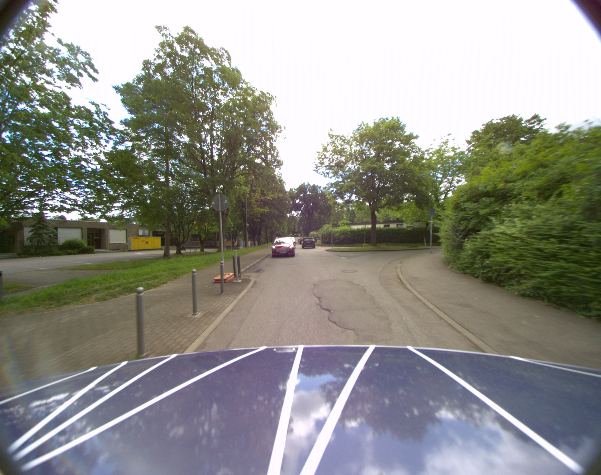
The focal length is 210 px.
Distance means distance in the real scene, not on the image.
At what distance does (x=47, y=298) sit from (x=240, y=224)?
33.9 meters

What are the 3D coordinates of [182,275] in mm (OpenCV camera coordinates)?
(-4930, 1475, 8749)

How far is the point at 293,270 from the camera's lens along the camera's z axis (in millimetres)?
10644

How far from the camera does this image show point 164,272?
28.4 ft

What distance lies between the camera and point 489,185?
22.0 ft

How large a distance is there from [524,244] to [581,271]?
3.43 ft

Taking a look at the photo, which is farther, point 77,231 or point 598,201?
point 77,231

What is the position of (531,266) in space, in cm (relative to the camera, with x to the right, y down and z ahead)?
(463, 53, 426)

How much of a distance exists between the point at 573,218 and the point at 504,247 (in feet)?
4.76

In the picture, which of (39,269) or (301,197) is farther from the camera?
(301,197)

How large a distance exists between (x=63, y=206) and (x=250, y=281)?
40.0ft

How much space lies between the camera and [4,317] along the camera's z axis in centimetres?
517

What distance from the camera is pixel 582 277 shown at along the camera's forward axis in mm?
3374

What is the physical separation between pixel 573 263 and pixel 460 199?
4.32m

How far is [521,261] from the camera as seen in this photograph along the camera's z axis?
4.55m

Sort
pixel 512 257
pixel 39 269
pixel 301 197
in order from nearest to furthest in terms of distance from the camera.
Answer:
pixel 512 257, pixel 39 269, pixel 301 197

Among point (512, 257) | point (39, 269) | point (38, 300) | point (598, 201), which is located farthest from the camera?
point (39, 269)

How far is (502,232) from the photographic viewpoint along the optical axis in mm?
5673

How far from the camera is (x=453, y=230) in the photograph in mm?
7429

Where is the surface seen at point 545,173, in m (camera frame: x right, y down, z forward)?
(6.01, -1.63, 5.21)

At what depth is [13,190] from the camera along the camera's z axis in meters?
10.5

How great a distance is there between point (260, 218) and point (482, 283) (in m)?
30.3

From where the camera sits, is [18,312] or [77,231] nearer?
[18,312]
